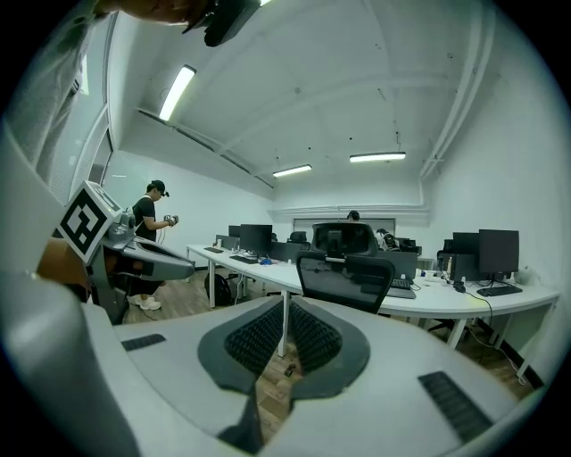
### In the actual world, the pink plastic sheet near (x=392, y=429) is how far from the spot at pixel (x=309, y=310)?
I can't see the pink plastic sheet here.

### What's the z-distance of the spot at pixel (x=349, y=189) from the camera?
3.93 meters.

### At what distance from the camera does the spot at pixel (x=393, y=165) appear?
3.11 meters.

